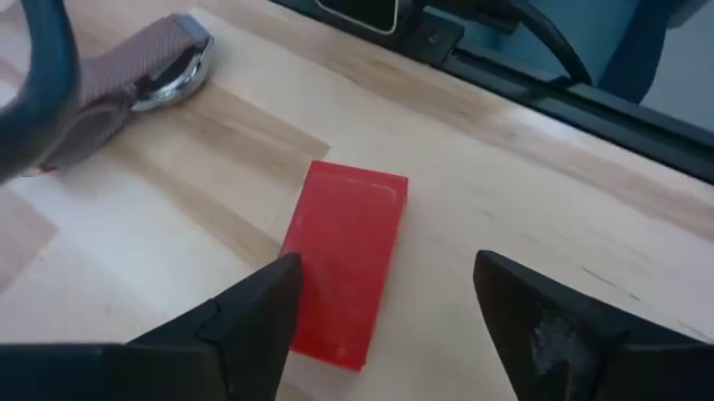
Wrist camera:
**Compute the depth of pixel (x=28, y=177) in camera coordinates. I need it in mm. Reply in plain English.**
Depth: 152 millimeters.

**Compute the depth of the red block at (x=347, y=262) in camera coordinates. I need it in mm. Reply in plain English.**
Depth: 109 millimeters.

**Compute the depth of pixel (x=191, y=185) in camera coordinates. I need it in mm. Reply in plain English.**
Depth: 143 millimeters.

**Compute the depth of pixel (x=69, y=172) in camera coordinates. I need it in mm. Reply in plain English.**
Depth: 151 millimeters.

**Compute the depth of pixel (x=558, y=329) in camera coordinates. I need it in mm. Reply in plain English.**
Depth: 70 millimeters.

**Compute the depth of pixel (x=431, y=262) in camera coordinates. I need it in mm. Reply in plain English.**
Depth: 122 millimeters.

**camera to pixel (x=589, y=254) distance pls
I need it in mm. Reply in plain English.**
Maybe 118 millimeters.

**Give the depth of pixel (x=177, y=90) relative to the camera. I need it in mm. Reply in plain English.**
Depth: 155 millimeters.

